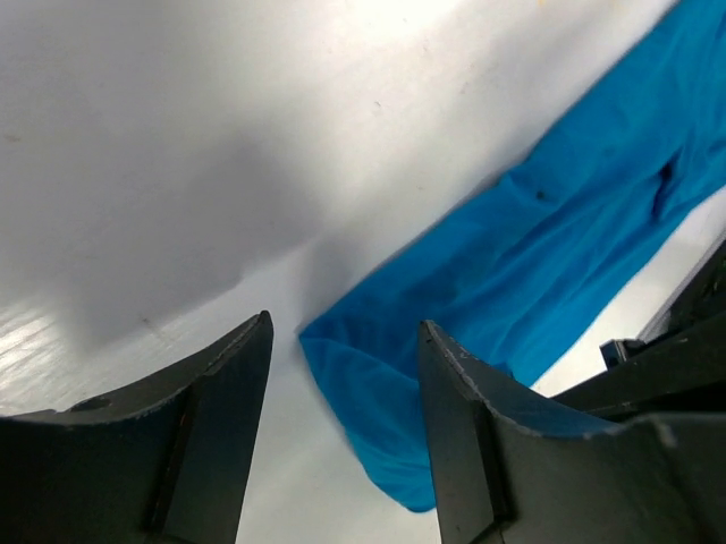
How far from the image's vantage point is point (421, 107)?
7.37 inches

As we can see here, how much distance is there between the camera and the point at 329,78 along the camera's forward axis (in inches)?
6.19

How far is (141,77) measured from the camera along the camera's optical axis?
0.403 ft

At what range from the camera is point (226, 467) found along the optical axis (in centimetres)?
10.1

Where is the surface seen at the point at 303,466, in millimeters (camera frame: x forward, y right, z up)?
(228, -30, -99)

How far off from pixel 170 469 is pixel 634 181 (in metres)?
0.309

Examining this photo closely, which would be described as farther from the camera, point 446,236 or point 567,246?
point 567,246

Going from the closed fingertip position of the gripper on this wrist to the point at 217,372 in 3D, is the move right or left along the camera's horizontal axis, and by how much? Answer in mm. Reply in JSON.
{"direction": "left", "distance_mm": 25}

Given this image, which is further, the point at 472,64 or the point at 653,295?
the point at 653,295

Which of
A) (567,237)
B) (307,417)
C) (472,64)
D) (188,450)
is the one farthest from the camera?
(567,237)

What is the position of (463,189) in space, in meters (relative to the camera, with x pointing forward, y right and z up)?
(0.224, 0.051, 0.043)

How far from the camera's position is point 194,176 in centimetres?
14.1

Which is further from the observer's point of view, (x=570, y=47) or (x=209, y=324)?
(x=570, y=47)

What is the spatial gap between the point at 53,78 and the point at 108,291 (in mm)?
61

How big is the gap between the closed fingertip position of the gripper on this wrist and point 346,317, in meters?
0.052

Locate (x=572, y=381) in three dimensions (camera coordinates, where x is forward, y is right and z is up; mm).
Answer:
(422, 202, -102)

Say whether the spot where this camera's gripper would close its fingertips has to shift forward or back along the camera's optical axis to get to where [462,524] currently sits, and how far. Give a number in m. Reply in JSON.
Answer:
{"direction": "back", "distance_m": 0.067}

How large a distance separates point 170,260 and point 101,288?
22 mm

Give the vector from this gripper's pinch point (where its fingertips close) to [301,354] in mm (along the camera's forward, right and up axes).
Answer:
(49, -21, -18)

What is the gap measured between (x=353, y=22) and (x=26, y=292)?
0.135 metres

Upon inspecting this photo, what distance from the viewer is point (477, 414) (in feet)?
0.244

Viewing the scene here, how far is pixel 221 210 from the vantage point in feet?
0.496

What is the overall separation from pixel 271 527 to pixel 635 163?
1.010 ft

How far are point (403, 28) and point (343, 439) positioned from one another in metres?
0.199

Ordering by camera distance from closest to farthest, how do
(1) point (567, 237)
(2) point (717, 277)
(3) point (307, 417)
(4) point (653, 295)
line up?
(3) point (307, 417), (1) point (567, 237), (4) point (653, 295), (2) point (717, 277)

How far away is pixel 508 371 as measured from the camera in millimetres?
305

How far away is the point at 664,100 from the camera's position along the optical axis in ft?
0.949
